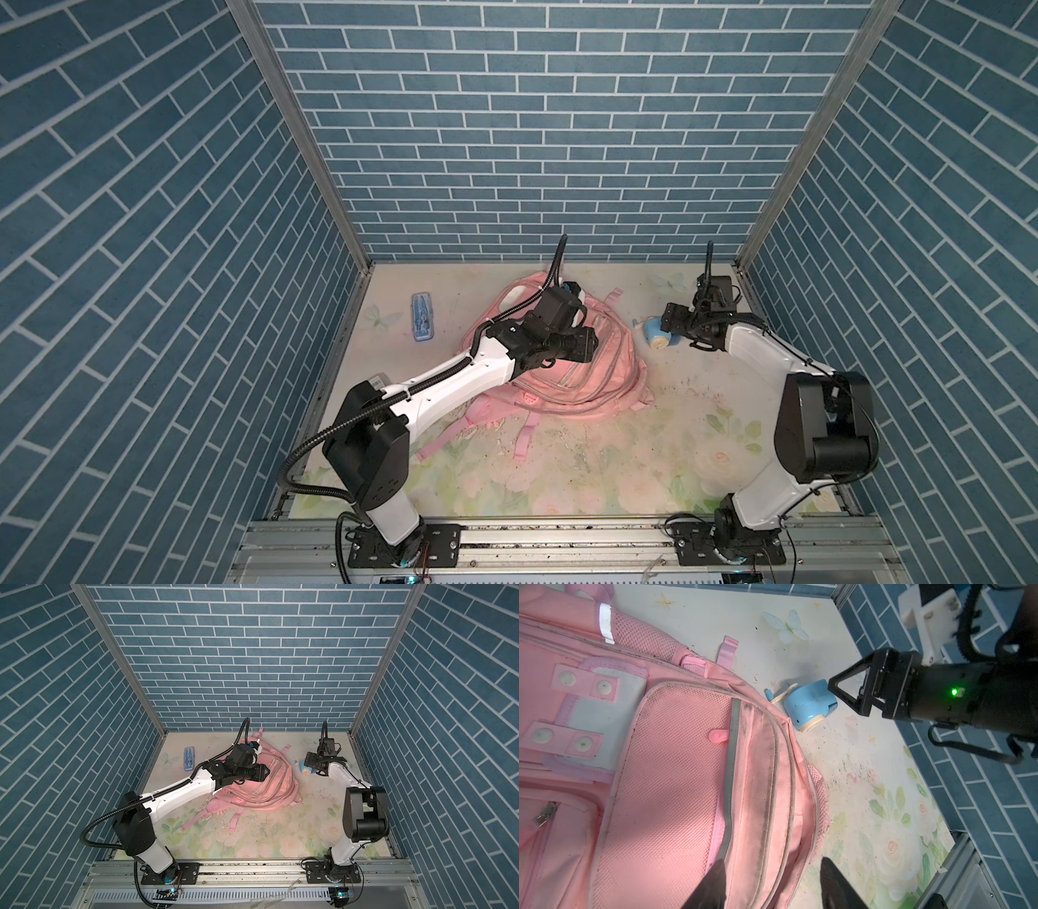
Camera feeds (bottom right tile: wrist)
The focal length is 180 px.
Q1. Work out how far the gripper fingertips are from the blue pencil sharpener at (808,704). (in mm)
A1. 266 millimeters

